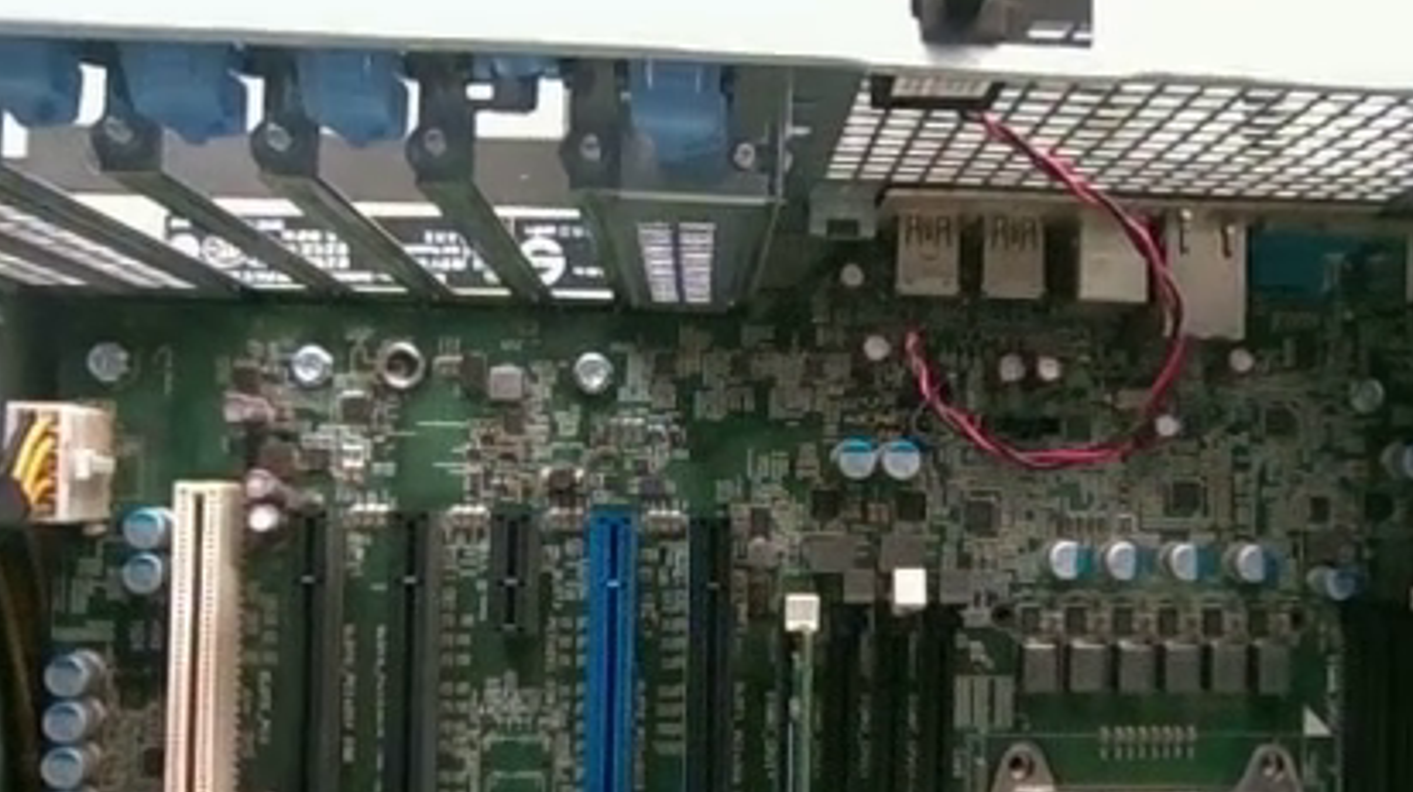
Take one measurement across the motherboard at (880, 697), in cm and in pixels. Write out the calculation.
Physical span ≈ 27.1 cm
Edges: (49, 777), (1340, 654)
Apparent span = sqrt((1340 - 49)^2 + (777 - 654)^2) = 1297 px
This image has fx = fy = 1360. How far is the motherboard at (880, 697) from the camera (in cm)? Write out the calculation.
Depth = focal length * physical span / apparent span = 1360 * 27.1 / 1297 = 28.4 cm
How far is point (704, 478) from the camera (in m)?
0.289
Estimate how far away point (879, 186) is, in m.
0.260
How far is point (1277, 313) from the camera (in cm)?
30.0
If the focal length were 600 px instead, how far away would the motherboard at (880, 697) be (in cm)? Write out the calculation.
Depth = focal length * physical span / apparent span = 600 * 27.1 / 1297 = 12.5 cm
